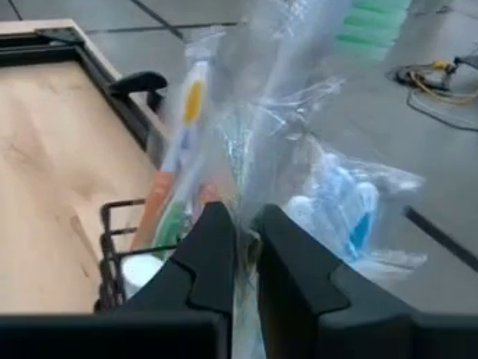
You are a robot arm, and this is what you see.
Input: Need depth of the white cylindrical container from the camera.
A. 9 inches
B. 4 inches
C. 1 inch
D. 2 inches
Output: A
